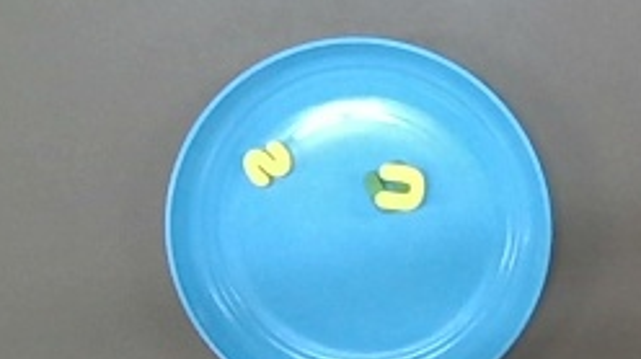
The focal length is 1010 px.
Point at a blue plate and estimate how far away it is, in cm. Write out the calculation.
Position in the image: (396, 300)
Opposite edges: (166, 227), (551, 227)
Span in pixels = 551 - 166 = 385 px
Actual span ~ 19.8 cm
Depth = focal length * actual span / span in pixels = 1010 * 19.8 / 385 = 51.9 cm
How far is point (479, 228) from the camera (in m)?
0.532
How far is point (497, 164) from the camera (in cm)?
52.1
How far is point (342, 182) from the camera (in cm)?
52.9
